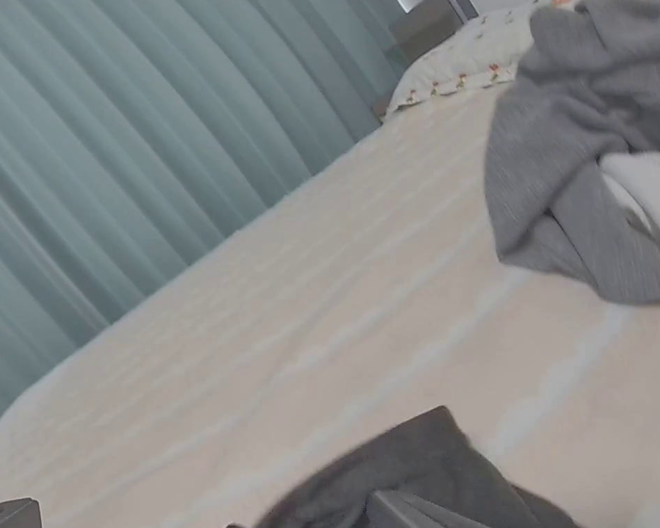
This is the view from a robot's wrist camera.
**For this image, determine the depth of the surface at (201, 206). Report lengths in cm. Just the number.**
123.8

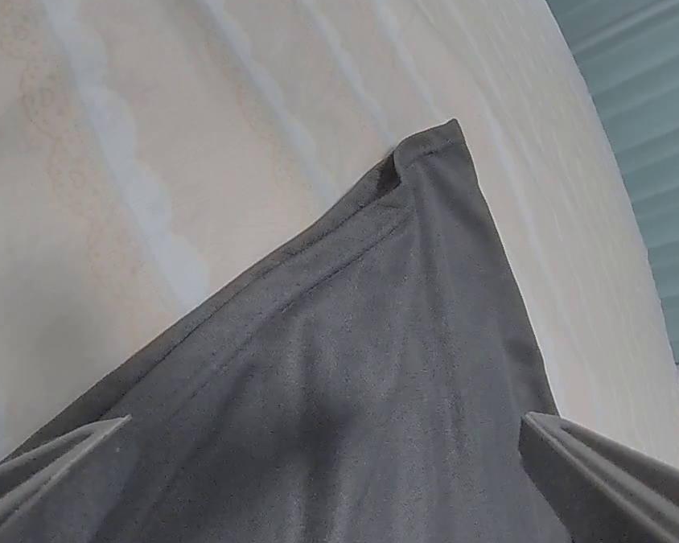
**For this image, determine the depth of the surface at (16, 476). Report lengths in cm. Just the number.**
6.3

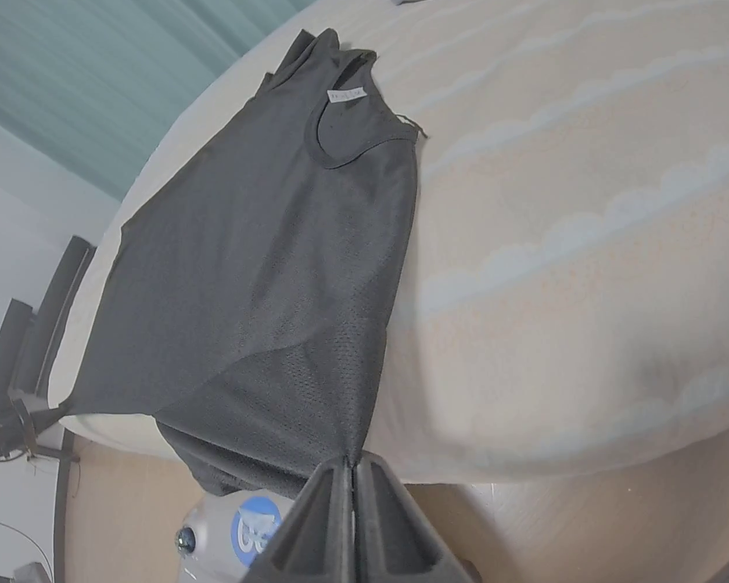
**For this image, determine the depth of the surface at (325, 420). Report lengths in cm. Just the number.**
11.0

